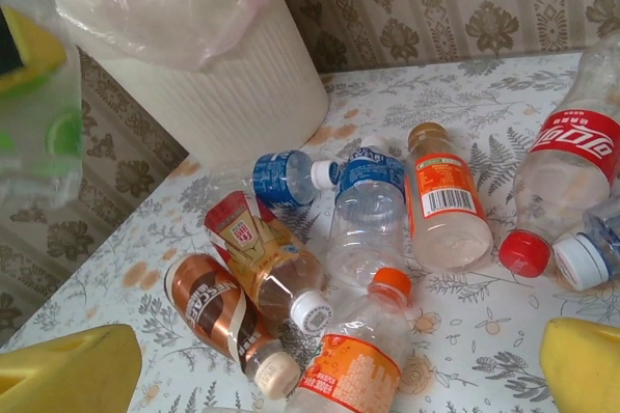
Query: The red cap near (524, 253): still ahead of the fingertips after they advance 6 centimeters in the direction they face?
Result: yes
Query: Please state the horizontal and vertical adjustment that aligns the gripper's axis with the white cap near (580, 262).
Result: right: 14.9 centimeters, then down: 7.3 centimeters
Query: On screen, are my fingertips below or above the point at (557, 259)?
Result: below
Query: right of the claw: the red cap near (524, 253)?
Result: yes
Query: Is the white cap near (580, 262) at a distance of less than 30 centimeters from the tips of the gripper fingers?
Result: yes
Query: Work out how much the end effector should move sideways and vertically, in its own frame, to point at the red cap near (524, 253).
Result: right: 12.3 centimeters, then down: 7.9 centimeters
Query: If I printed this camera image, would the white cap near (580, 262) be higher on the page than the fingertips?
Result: yes
